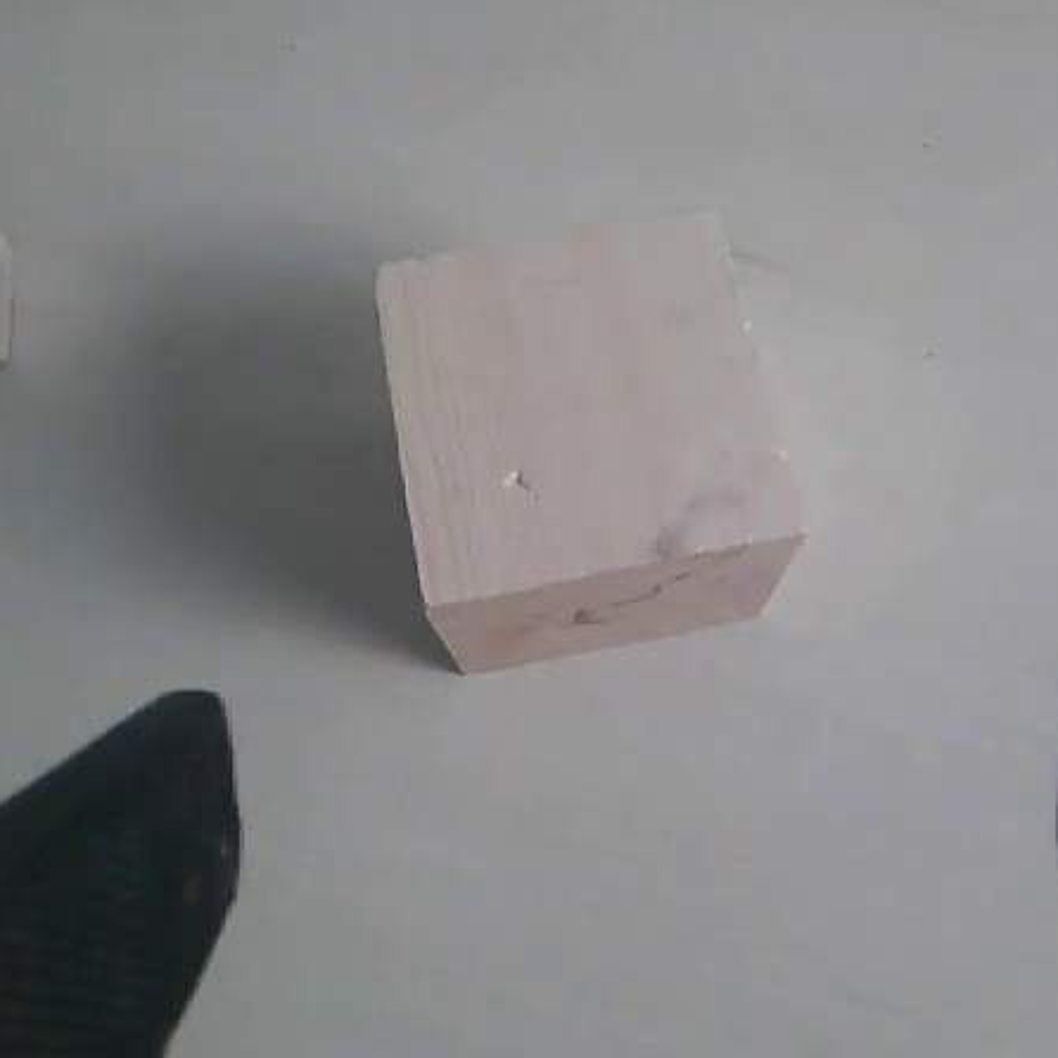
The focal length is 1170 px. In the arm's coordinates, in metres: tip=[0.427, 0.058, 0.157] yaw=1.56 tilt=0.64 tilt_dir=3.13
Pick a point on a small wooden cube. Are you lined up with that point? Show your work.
Small wooden cube: pixel (603, 499)
Where the gripper would land if lowered vertically: (619, 782)
Gap right in the image ≈ -0.006 m
Gap up in the image ≈ 0.055 m
Image right, in the arm's axes = (cos(yaw), sin(yaw)) = (cos(1.56), sin(1.56)) = (0.011, 1.000)
Image up, in the arm's axes = (-sin(yaw), cos(yaw)) = (-1.000, 0.011)
Move = gap right * image right + gap up * image up = -0.006 * (0.011, 1.000) + 0.055 * (-1.000, 0.011) = (-0.055, -0.005) m
Target = tip + move = (0.427, 0.058) + (-0.055, -0.005) = (0.372, 0.053) m
Distance to move = sqrt((-0.055)^2 + (-0.005)^2) = 0.055 m
Lined up (within 0.02 m)? 0.055 >= 0.02, so no
